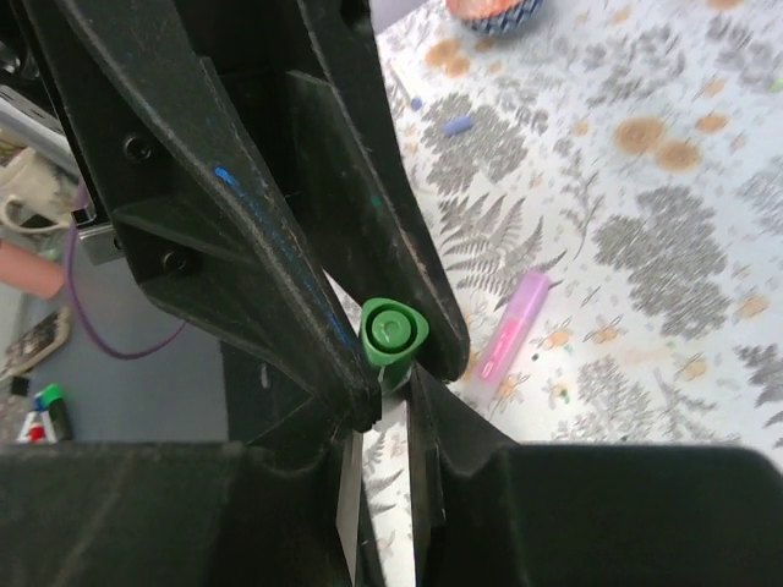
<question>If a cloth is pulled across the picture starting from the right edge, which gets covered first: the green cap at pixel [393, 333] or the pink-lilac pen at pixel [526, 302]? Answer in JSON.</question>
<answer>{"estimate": "the pink-lilac pen"}</answer>
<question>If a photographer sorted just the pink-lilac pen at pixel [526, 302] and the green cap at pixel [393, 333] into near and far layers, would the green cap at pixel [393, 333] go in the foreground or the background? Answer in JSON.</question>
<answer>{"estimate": "the foreground"}</answer>
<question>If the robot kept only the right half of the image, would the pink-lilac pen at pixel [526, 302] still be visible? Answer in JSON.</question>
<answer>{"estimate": "yes"}</answer>
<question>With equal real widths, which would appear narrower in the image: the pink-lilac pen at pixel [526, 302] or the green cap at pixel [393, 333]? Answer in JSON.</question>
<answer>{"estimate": "the pink-lilac pen"}</answer>
